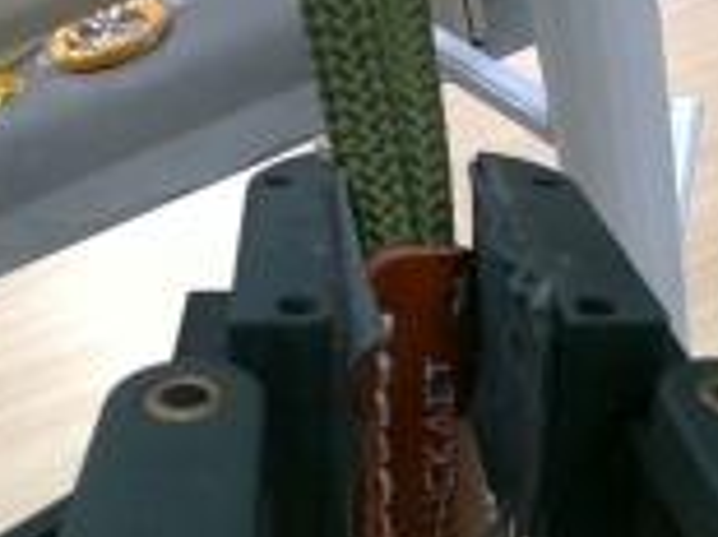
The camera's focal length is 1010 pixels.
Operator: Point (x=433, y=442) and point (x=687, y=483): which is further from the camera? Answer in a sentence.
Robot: Point (x=433, y=442) is farther.
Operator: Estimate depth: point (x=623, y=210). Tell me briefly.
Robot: 175 mm, roughly.
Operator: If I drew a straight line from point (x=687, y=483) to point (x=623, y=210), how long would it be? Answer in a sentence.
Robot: I get 112 mm.
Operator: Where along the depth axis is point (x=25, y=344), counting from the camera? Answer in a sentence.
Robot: Its depth is about 394 mm.
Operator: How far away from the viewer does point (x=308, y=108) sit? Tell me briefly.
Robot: Somewhere near 1769 mm.
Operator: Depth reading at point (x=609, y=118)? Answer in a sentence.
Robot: The camera is 163 mm from point (x=609, y=118).
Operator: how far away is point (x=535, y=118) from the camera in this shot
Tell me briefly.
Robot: Roughly 179 mm from the viewpoint.
